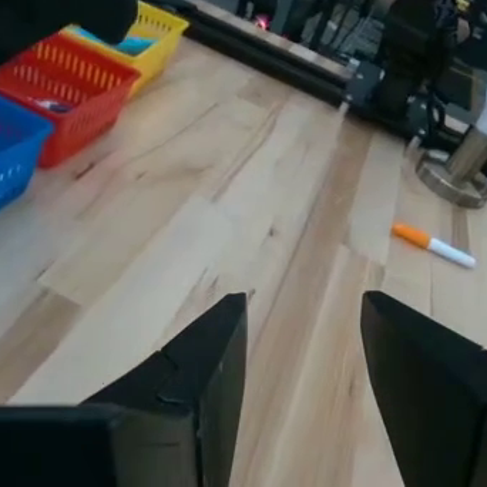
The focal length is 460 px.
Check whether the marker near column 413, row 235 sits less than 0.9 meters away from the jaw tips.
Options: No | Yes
Yes
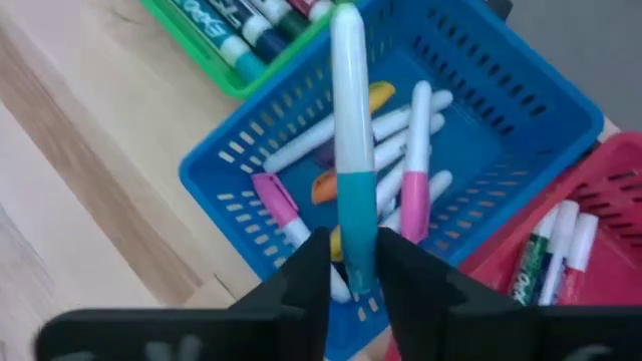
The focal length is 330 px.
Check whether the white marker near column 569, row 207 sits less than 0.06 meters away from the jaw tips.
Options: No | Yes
No
